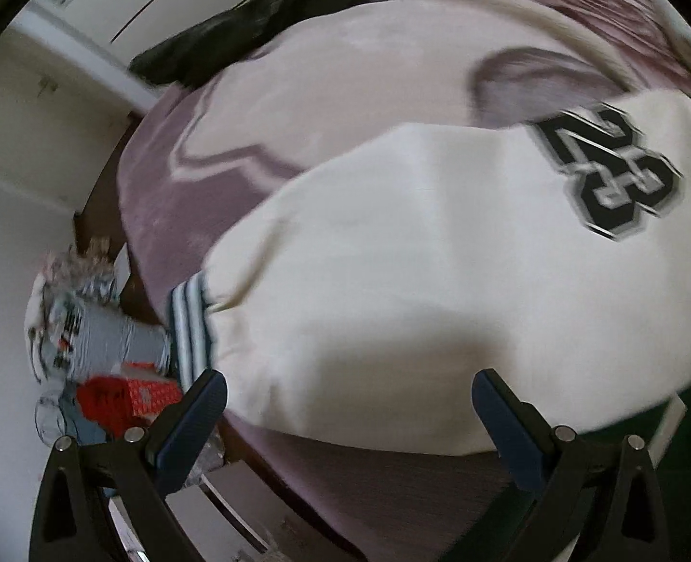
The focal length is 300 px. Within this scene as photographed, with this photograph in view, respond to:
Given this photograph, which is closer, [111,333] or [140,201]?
[140,201]

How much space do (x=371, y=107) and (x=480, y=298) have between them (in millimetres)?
157

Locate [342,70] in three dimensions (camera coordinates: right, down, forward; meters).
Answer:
(-0.003, -0.187, 0.215)

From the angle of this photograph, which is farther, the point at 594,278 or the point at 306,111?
the point at 306,111

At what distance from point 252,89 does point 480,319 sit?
30.4 centimetres

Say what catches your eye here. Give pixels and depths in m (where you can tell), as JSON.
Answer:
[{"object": "black garment", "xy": [250, 28]}, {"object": "mauve rose-print blanket", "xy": [260, 116], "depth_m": 0.236}, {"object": "red box", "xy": [152, 395], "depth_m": 0.713}]

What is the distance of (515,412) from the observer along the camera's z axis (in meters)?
0.077

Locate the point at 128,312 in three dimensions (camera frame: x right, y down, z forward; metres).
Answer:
(-0.954, 0.136, 1.035)

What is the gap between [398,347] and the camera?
154 mm

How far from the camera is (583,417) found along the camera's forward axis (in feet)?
0.359

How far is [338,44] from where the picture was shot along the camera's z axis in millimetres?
228

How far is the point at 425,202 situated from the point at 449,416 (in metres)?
0.117

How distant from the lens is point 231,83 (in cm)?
28.0

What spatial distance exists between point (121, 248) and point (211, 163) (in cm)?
137.8

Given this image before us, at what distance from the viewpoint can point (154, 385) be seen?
2.443 ft

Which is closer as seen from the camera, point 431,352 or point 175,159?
point 431,352

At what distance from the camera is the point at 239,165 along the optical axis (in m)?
0.228

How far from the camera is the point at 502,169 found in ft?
0.502
